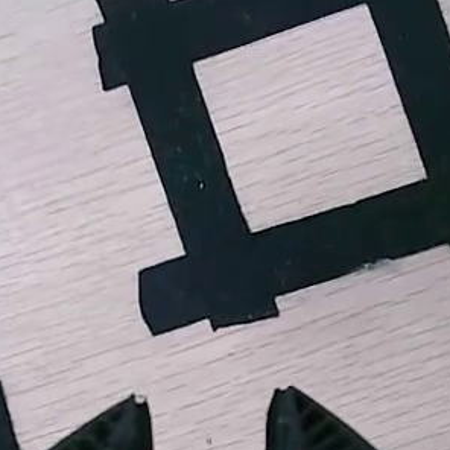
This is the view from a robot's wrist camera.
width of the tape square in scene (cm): 5
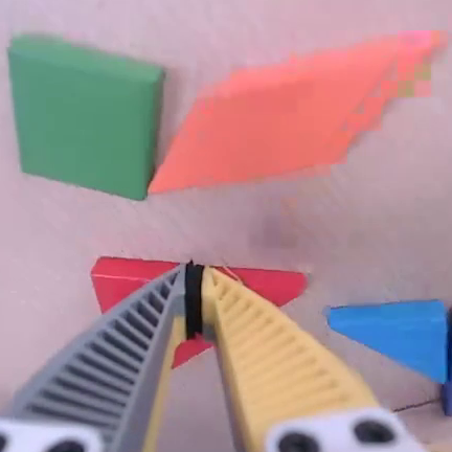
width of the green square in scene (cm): 3
